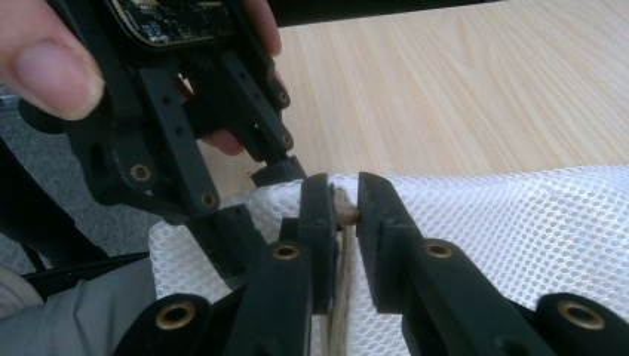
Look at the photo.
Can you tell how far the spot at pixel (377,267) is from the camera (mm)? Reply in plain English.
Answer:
Along the camera's viewing axis, the spot at pixel (377,267) is 73mm out.
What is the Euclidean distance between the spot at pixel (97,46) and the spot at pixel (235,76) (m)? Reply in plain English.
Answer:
The spot at pixel (235,76) lies at a distance from the spot at pixel (97,46) of about 0.053m.
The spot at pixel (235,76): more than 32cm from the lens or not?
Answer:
no
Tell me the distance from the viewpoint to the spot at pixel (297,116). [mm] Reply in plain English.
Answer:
Seen from the camera, the spot at pixel (297,116) lies at a depth of 232mm.
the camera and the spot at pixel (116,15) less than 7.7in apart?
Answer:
yes
